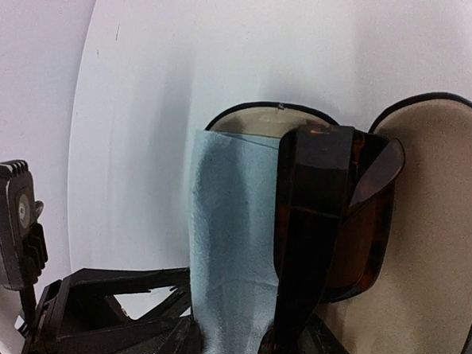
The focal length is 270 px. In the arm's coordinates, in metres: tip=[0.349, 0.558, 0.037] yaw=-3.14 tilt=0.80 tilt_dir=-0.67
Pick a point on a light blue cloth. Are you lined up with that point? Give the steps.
Light blue cloth: pixel (234, 171)
Where the gripper would land if lowered vertically: (295, 300)
Gap right in the picture ≈ 0.002 m
Gap up in the picture ≈ 0.057 m
Picture right, in the arm's axes = (cos(yaw), sin(yaw)) = (cos(-3.14), sin(-3.14)) = (-1.000, -0.002)
Picture up, in the arm's axes = (-sin(yaw), cos(yaw)) = (0.002, -1.000)
Move = gap right × picture right + gap up × picture up = 0.002 × (-1.000, -0.002) + 0.057 × (0.002, -1.000) = (-0.002, -0.057) m
Target = tip + move = (0.349, 0.558) + (-0.002, -0.057) = (0.347, 0.501) m
Length of the move = √((-0.002)² + (-0.057)²) = 0.057 m
Lined up (within 0.02 m)? 0.057 ≥ 0.02, so no
